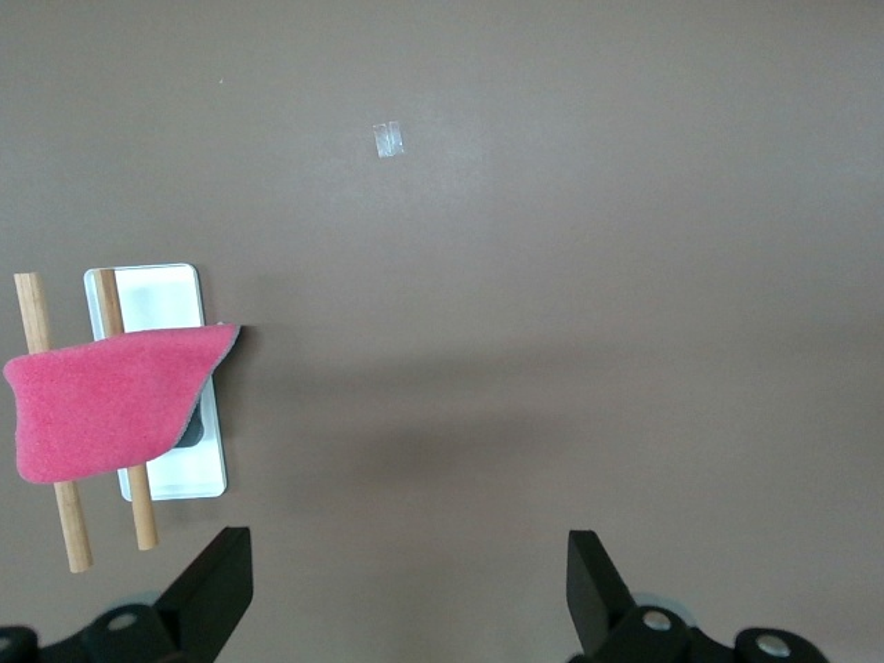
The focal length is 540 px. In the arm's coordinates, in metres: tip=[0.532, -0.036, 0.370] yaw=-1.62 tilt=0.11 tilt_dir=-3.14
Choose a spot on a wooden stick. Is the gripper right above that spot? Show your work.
Wooden stick: at (29, 283)
Going straight down, the gripper lands at: (433, 327)
Error right in the picture ~ -0.292 m
Error up in the picture ~ 0.064 m
Picture right, in the arm's axes = (cos(yaw), sin(yaw)) = (cos(-1.62), sin(-1.62)) = (-0.049, -0.999)
Picture up, in the arm's axes = (-sin(yaw), cos(yaw)) = (0.999, -0.049)
Move = error right * picture right + error up * picture up = -0.292 * (-0.049, -0.999) + 0.064 * (0.999, -0.049) = (0.078, 0.289) m
New position = tip + move = (0.532, -0.036) + (0.078, 0.289) = (0.610, 0.253) m
Distance to move = sqrt(0.078**2 + 0.289**2) = 0.299 m
Lined up (within 0.02 m)? 0.299 >= 0.02, so no
